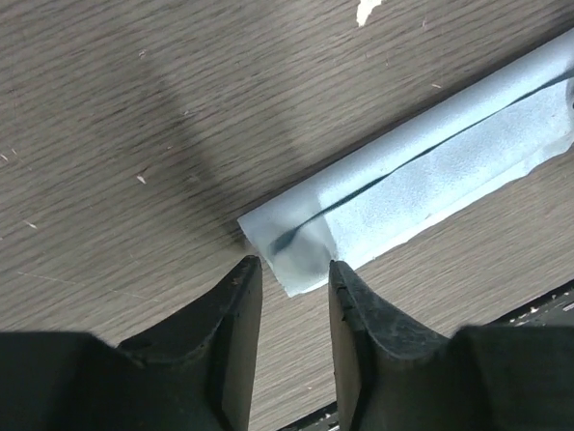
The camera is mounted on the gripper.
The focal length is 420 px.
Input: which one closer to camera, pixel <256, 236> or pixel <134, 366>? Format: JSON
Output: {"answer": "pixel <134, 366>"}
Input: which one closer to camera, pixel <390, 186> or pixel <384, 413>? Format: JSON
Output: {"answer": "pixel <384, 413>"}
Input: What's the range from the camera to pixel <26, 268> (inches)? Format: JSON
Output: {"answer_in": 5.2}
